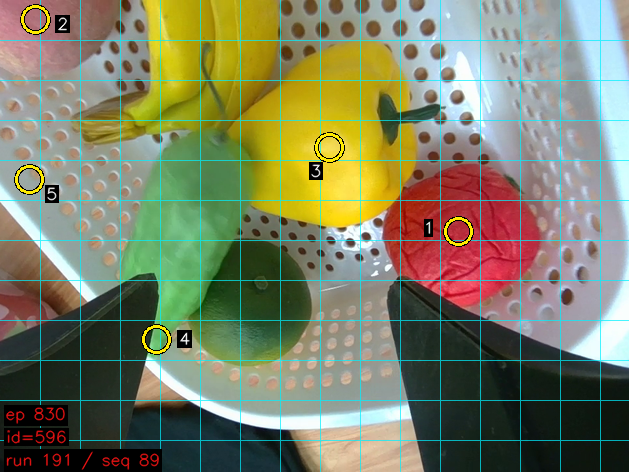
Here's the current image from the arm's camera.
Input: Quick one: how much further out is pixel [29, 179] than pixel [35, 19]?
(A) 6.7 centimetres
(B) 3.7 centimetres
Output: (B) 3.7 centimetres
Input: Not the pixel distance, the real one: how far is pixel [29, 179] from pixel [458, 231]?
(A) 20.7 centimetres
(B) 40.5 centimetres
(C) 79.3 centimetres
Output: (A) 20.7 centimetres
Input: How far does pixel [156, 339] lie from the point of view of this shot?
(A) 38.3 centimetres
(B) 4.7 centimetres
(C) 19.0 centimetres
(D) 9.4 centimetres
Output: (C) 19.0 centimetres
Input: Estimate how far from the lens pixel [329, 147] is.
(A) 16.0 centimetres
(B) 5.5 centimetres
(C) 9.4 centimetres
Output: (A) 16.0 centimetres
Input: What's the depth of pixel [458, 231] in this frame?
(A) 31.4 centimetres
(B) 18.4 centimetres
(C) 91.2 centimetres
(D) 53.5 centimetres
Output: (B) 18.4 centimetres
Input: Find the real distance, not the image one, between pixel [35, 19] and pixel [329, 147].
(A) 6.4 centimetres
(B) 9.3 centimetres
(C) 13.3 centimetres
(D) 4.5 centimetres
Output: (C) 13.3 centimetres
